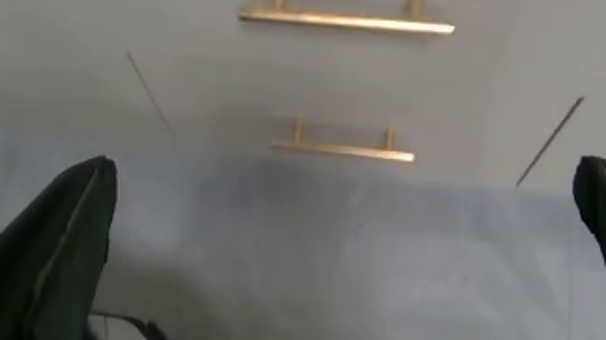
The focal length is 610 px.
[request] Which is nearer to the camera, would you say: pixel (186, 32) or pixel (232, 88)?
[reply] pixel (186, 32)
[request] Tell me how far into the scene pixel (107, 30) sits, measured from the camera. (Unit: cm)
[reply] 56.9 cm
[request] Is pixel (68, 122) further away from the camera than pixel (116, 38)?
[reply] yes
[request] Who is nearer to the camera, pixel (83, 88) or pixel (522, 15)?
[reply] pixel (522, 15)
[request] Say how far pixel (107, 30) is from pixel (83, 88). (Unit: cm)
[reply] 14.6 cm
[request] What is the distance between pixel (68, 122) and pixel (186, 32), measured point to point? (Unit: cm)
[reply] 31.7 cm
